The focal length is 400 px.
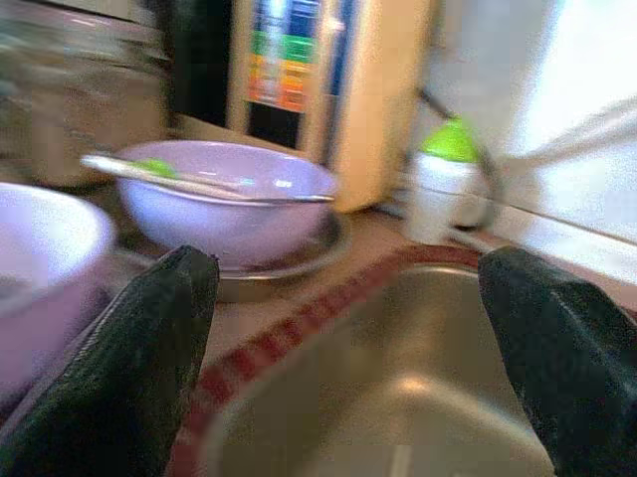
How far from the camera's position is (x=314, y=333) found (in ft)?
0.81

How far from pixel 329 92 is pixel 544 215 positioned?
0.845 feet

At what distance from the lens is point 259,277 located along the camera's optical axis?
22.3 centimetres

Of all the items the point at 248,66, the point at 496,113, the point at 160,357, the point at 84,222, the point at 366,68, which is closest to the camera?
the point at 160,357

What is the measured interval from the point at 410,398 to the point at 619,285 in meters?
0.22

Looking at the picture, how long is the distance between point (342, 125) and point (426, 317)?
188 mm

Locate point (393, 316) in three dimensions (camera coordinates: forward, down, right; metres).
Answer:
(0.348, 0.072, 0.064)

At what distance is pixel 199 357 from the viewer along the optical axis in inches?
3.40

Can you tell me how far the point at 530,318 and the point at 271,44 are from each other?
1.084 ft

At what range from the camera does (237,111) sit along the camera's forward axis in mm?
381

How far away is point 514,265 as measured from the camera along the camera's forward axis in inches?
3.41

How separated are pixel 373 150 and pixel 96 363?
0.33 metres

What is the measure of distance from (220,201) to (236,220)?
0.02 meters

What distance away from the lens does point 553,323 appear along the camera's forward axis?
0.07 m

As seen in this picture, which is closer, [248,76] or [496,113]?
[248,76]

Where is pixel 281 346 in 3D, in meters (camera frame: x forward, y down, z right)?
(0.226, 0.064, -0.022)

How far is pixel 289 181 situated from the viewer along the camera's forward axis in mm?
323

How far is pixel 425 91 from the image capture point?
444 mm

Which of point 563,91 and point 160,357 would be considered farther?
point 563,91

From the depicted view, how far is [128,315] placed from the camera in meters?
0.06

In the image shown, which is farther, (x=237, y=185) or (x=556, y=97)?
(x=556, y=97)

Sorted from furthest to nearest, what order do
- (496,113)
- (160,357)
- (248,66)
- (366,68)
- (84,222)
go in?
(496,113)
(248,66)
(366,68)
(84,222)
(160,357)

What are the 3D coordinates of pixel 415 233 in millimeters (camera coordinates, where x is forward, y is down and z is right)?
(379, -1, 91)
